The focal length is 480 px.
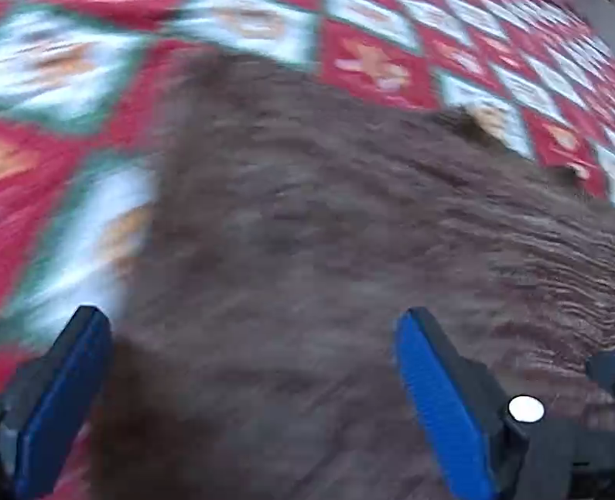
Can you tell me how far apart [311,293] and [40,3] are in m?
0.231

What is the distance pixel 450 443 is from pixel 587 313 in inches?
7.05

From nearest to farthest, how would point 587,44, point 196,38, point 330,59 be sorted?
point 196,38
point 330,59
point 587,44

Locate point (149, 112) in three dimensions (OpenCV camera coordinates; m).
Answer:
(-0.071, -0.061, 0.199)

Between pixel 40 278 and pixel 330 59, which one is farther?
pixel 330 59

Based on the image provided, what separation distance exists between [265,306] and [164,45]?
16.3 centimetres

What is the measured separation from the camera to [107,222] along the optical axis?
0.158 meters

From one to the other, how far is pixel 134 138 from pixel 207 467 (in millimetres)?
134

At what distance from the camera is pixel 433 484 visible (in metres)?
0.140

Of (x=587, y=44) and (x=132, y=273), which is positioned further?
(x=587, y=44)

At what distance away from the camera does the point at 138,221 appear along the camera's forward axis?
0.534 ft

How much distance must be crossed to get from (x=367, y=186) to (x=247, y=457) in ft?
0.405

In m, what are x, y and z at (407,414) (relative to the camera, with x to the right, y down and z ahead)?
(0.035, 0.056, 0.153)

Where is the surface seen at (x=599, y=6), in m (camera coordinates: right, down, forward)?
(1.230, -0.922, 1.474)

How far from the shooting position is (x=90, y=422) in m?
0.112

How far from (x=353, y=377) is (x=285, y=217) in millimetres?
61

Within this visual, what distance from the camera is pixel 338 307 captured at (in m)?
0.162

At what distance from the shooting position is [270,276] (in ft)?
0.514

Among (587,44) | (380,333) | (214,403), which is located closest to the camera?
(214,403)

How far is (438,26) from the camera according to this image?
43.8 cm

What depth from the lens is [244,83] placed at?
0.204m

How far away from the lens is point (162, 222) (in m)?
0.155

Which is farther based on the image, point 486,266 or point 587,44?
point 587,44
